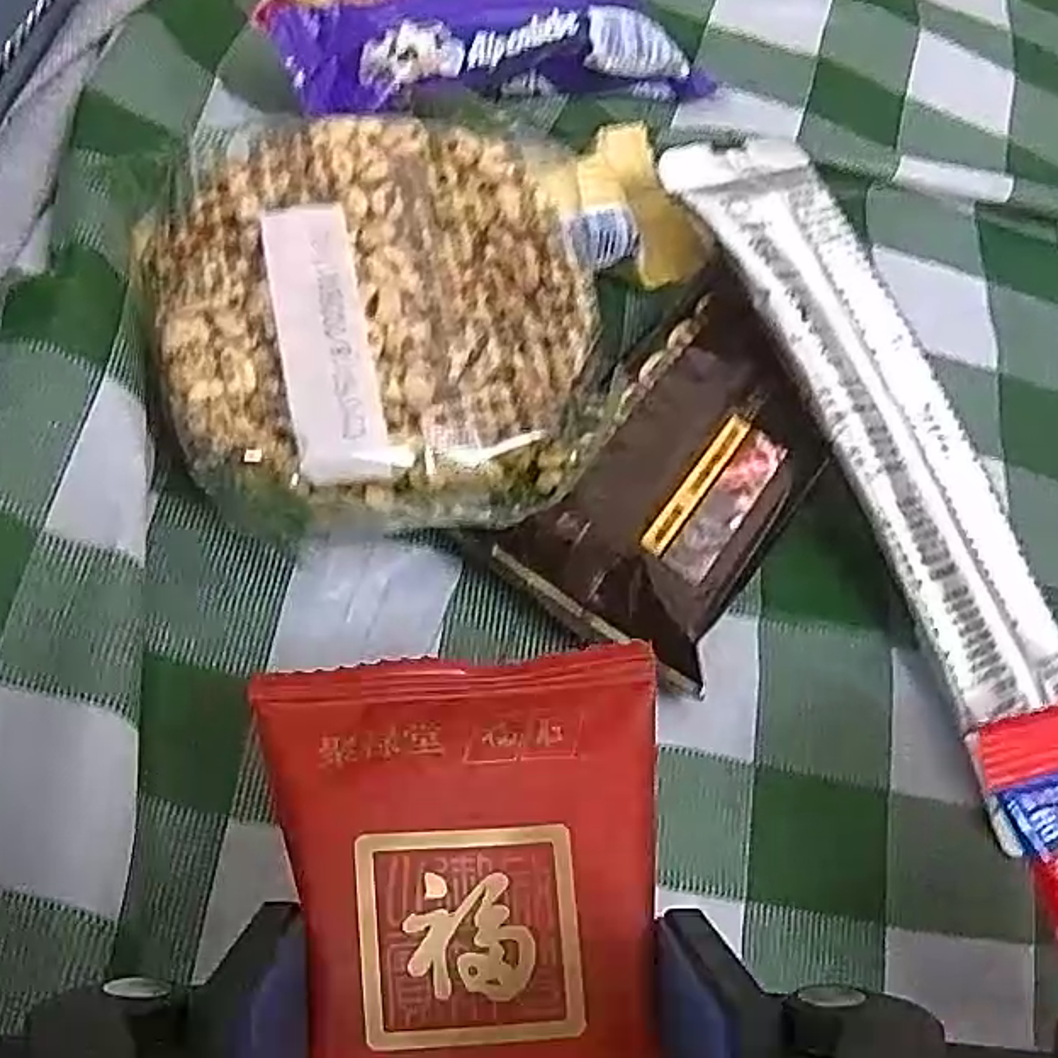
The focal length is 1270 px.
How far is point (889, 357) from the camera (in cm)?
25.2
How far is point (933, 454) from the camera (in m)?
0.249
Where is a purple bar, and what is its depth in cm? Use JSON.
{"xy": [491, 51], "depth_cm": 27.3}
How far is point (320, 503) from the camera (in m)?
0.213
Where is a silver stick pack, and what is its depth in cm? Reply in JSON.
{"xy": [882, 415], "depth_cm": 24.8}
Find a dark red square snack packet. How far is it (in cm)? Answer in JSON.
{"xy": [472, 856], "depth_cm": 14.8}
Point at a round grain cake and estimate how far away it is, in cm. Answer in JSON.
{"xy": [352, 313], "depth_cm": 21.4}
